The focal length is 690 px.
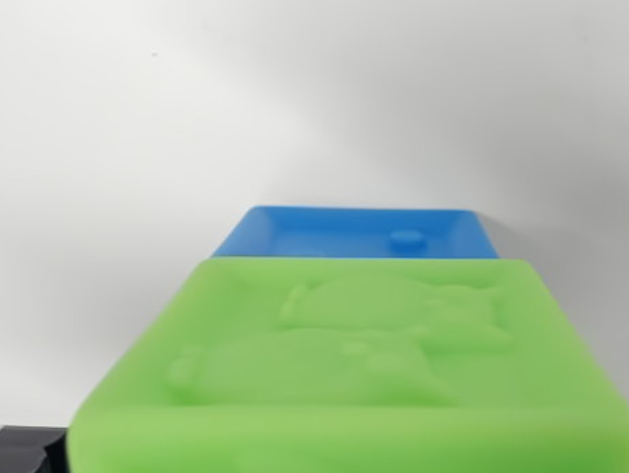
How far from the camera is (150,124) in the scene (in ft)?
0.54

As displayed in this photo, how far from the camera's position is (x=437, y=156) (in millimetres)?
159

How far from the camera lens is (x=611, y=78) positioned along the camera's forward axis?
152 mm

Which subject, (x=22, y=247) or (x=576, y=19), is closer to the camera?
(x=576, y=19)

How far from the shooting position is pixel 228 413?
2.70 inches

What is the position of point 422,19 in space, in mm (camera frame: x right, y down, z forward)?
(24, -47, 153)

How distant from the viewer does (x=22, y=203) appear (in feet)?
0.56

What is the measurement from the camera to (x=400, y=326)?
3.34 inches

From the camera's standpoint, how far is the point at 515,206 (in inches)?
6.33

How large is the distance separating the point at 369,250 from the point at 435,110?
0.04 m

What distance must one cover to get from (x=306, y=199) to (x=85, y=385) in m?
0.07

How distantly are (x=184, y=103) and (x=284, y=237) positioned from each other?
4.0 cm

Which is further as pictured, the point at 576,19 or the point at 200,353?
the point at 576,19

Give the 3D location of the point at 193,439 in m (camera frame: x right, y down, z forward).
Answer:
(-0.012, 0.020, 0.067)

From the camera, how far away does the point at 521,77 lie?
154 millimetres

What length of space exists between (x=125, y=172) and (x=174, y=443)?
10.9cm

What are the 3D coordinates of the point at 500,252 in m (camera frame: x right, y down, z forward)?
(0.045, 0.004, 0.164)

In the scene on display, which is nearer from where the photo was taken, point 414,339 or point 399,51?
point 414,339

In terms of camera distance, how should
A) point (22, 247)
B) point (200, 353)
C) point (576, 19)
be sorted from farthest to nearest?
1. point (22, 247)
2. point (576, 19)
3. point (200, 353)

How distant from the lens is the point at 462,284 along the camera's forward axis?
9.8 cm

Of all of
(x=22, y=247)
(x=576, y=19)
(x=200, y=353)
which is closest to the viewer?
(x=200, y=353)

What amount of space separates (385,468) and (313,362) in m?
0.01
